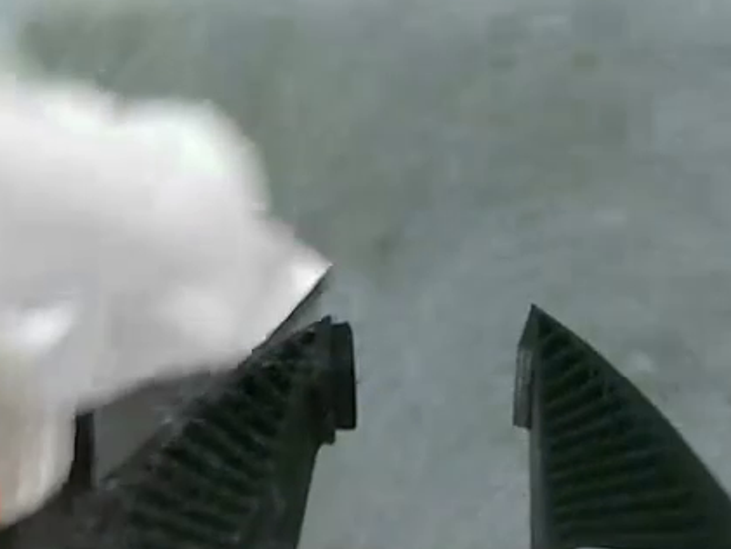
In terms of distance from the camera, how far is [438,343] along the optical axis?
0.29 meters

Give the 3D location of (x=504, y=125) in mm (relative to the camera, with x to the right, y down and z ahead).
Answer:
(49, -52, 271)

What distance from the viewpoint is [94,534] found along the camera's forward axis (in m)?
0.09

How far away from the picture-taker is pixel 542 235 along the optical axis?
10.77 inches

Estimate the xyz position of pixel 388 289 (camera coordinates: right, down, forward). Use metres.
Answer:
(0.008, 0.005, 0.286)

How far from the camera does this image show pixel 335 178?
0.932 ft

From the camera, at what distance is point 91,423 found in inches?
11.33

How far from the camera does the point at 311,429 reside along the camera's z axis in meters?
0.12

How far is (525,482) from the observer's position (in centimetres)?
28.6

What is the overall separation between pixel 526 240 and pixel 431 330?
4.7cm

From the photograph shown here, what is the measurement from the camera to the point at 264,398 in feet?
0.38

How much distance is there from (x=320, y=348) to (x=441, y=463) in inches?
6.94

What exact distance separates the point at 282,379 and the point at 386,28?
187 mm

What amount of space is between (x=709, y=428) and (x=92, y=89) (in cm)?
25.4

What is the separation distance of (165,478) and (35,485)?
19.6 centimetres

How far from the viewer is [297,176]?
0.940 feet

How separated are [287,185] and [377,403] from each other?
3.42 inches

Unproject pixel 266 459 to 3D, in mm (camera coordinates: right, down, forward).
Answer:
(-12, 23, 101)
